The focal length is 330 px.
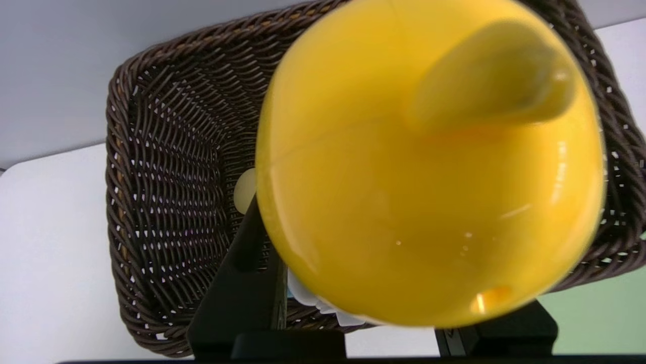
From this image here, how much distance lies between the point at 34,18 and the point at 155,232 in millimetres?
149

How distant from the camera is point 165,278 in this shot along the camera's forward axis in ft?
0.665

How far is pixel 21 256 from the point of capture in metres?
0.316

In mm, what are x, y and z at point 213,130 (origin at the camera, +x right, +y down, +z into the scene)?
(-96, -47, 287)

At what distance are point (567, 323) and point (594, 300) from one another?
0.089 ft

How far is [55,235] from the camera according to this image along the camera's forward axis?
0.317 m

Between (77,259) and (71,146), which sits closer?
(77,259)

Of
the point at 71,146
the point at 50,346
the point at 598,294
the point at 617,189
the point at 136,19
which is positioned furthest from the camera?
the point at 71,146

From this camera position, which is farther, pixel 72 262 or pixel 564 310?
pixel 72 262

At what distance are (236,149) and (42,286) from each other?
0.227 m

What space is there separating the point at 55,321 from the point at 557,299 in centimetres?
42.2

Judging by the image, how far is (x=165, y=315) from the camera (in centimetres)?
18.7

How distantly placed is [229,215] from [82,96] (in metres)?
0.158

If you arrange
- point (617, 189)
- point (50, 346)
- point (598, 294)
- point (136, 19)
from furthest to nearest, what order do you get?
point (50, 346), point (598, 294), point (136, 19), point (617, 189)

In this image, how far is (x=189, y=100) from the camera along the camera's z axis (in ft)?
0.830

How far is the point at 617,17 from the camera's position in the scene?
290mm

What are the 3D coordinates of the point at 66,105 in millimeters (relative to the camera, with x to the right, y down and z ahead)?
(-220, -68, 276)

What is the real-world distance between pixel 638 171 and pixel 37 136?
0.459m

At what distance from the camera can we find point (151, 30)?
0.219 m

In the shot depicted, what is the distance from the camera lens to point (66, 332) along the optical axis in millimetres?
288

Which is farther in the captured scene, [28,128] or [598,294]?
[28,128]

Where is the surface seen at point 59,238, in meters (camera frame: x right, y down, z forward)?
(-0.257, 0.053, 0.315)

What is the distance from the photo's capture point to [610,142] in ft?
0.558
